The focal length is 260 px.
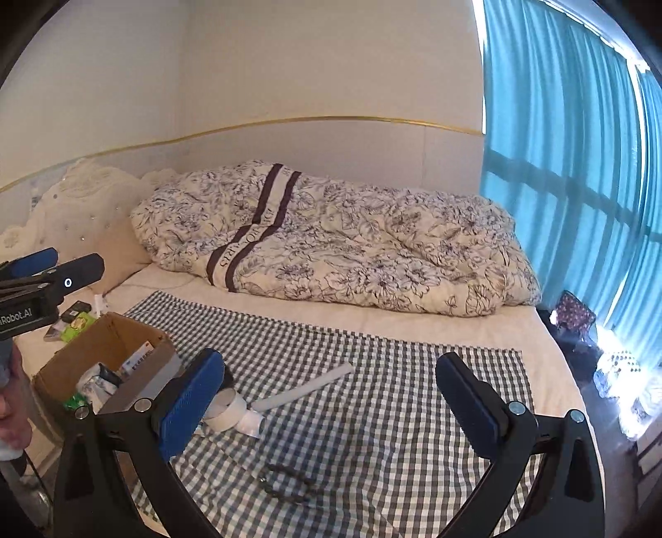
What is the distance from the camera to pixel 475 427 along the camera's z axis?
0.067 metres

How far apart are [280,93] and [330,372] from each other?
1.463 metres

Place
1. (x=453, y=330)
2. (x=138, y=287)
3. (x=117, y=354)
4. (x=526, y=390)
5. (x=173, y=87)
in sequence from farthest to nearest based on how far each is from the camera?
1. (x=173, y=87)
2. (x=138, y=287)
3. (x=453, y=330)
4. (x=117, y=354)
5. (x=526, y=390)

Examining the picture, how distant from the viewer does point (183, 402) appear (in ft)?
0.225

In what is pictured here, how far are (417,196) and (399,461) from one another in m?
0.871

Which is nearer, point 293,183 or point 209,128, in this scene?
point 293,183

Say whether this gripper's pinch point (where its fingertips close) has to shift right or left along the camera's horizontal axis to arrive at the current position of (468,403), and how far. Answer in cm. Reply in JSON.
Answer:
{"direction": "right", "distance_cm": 4.9}

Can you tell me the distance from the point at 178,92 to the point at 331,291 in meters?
1.919

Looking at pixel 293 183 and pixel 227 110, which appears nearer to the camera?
pixel 293 183

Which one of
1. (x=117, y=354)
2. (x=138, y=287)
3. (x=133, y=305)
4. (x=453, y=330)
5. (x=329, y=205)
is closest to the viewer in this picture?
(x=117, y=354)

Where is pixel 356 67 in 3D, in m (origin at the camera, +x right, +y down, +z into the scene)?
(0.139, -1.125, 1.017)

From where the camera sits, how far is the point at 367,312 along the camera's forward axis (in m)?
0.670

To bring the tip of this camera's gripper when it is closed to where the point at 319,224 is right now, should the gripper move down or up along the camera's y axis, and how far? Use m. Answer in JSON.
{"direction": "up", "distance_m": 0.245}

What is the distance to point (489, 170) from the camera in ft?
3.716

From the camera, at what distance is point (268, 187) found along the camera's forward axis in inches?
39.75

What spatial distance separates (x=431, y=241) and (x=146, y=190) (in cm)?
164.1

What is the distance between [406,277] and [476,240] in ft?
0.972

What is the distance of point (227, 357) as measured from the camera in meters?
0.509

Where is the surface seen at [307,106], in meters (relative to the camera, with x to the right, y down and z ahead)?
(-0.128, -0.950, 1.181)

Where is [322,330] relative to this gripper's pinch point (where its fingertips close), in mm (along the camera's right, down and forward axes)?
(-20, 85, 466)

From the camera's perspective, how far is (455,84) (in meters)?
0.921

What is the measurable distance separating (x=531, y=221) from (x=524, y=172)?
11.77 inches

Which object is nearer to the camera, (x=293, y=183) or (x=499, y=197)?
(x=293, y=183)

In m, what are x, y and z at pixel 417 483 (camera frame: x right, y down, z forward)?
(0.125, 0.296, 0.265)

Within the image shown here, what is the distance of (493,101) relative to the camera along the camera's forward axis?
0.931 meters

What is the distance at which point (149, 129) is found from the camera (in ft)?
3.968

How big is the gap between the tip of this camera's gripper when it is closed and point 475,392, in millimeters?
75
